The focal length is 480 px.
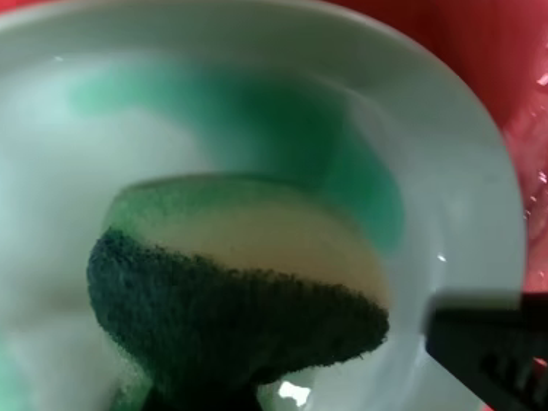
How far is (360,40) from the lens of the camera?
0.10 meters

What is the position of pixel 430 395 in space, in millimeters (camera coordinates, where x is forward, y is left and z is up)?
(151, -47, -58)

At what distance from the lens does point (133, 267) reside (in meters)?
0.08

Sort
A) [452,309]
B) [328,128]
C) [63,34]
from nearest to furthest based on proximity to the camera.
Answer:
1. [63,34]
2. [328,128]
3. [452,309]

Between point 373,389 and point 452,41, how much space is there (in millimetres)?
98

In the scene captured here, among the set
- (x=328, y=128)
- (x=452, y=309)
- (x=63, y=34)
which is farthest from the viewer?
(x=452, y=309)

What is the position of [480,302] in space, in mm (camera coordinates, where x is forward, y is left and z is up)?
(136, -55, -27)

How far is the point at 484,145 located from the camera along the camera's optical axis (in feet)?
0.42

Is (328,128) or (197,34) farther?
(328,128)

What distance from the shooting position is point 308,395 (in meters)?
0.14

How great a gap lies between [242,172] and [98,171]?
1.18 inches

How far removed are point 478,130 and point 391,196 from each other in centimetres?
2.8

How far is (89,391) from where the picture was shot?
0.10 meters

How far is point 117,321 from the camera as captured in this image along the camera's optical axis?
0.09 m

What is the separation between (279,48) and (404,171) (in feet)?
0.15

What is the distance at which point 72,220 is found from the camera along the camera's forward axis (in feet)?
0.28

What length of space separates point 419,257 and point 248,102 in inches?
2.64

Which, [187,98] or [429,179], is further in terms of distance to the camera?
[429,179]

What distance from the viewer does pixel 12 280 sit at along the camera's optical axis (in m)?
0.08

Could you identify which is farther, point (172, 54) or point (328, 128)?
point (328, 128)

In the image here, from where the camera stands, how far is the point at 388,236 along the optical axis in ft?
0.41

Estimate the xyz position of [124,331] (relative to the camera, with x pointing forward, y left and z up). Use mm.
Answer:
(85, 28, -24)

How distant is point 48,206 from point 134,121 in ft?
0.07
